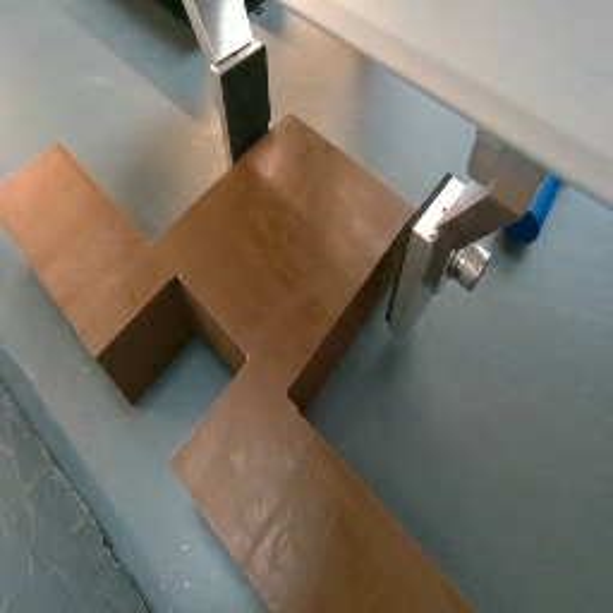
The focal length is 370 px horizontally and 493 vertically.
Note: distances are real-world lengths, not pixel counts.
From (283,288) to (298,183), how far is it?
0.04 metres

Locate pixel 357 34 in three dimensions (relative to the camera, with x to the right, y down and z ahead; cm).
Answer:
(1.2, -4.2, 7.6)

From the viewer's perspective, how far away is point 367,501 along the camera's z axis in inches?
3.60

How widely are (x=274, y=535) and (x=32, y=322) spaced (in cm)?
12.1

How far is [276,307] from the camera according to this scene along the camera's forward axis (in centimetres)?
12.1

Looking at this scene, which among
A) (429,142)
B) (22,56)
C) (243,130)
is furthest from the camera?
(22,56)

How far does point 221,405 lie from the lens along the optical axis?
10.9 cm

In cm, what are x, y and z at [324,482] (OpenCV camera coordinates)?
(0.6, 3.5, 9.7)

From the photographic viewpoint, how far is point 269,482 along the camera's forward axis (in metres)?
0.10

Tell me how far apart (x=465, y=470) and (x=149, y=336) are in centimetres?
11.2

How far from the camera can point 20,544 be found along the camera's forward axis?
98mm

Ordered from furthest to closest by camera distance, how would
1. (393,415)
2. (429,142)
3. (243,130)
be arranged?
(429,142), (243,130), (393,415)

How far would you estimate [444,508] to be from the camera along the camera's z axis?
4.74 inches

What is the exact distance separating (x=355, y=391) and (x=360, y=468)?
21mm

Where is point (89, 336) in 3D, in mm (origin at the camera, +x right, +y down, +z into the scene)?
(-63, 7, 111)

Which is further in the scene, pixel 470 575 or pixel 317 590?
pixel 470 575

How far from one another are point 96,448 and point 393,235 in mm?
117

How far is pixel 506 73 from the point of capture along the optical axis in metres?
0.06

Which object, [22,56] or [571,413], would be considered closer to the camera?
[571,413]

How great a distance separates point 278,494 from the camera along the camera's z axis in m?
0.10

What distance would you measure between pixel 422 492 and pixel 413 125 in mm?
140

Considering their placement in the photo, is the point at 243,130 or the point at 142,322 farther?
the point at 243,130

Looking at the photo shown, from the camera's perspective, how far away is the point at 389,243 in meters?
0.13
